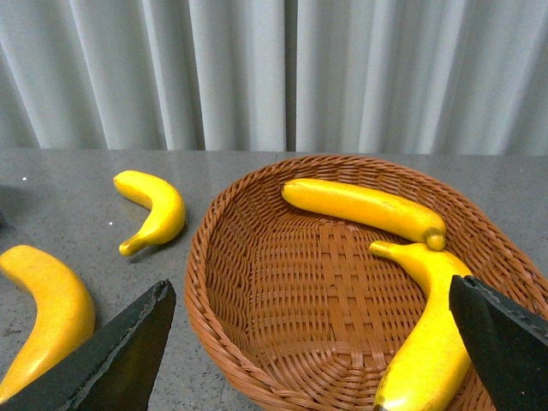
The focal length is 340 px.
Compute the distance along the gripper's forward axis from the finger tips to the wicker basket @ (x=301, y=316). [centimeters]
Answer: Approx. 11.9 cm.
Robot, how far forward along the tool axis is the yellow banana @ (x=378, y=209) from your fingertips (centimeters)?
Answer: I'd say 22.9 cm.
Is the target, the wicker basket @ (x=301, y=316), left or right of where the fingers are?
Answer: Going by the photo, right.
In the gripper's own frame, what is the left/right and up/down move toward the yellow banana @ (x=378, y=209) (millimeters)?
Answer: It's 98 mm to the right and 106 mm down.
